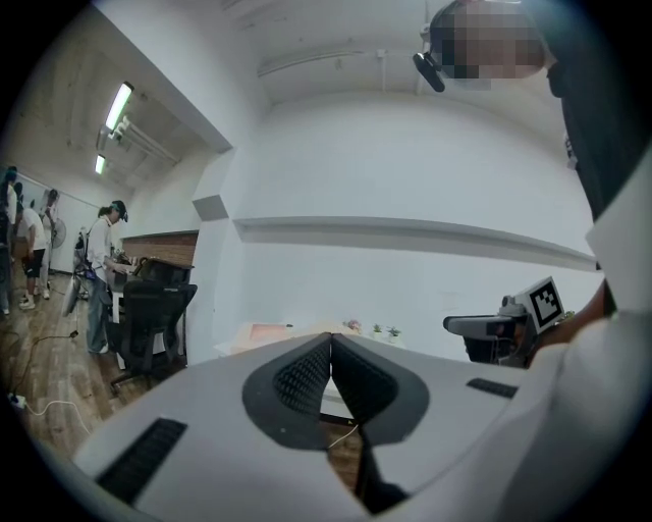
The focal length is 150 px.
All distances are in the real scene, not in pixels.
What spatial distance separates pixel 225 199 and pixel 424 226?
4.774ft

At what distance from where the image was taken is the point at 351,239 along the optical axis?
1045mm

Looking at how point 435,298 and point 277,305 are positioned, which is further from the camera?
point 277,305

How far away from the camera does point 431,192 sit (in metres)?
0.831

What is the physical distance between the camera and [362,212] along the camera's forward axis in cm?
89.8

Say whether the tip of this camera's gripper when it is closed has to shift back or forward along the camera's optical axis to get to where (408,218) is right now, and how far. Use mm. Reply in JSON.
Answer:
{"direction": "forward", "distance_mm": 727}

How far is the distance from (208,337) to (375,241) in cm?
146.7

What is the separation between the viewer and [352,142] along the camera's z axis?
1.011 m

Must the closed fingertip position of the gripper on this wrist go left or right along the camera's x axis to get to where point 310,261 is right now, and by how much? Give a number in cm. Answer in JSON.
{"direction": "left", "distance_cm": 13.5}

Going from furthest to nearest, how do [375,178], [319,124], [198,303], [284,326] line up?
[319,124]
[198,303]
[375,178]
[284,326]

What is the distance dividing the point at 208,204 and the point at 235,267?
1.917ft

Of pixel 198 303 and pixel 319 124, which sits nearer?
pixel 198 303

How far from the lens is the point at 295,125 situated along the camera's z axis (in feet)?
3.880

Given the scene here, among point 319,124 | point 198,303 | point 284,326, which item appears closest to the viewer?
point 284,326

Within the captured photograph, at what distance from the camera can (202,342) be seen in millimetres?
963

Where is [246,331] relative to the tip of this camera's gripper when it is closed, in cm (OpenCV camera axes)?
(-36.4, 26.1, 47.5)

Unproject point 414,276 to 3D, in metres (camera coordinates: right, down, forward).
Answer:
(0.554, 0.112, 0.915)

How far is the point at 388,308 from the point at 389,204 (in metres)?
0.649

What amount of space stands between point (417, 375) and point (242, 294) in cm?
135.0

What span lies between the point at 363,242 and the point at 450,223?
57.6cm

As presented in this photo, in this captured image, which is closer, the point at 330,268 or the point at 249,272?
the point at 330,268

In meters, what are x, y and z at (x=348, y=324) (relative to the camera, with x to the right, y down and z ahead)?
(0.125, 0.393, 0.881)

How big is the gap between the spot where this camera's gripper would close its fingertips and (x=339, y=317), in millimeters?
923

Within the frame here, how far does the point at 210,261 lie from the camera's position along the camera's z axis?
1060 mm

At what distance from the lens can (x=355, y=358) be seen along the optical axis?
0.082m

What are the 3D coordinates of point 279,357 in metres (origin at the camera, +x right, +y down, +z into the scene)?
(-0.025, 0.051, 0.070)

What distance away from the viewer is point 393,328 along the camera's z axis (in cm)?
83.9
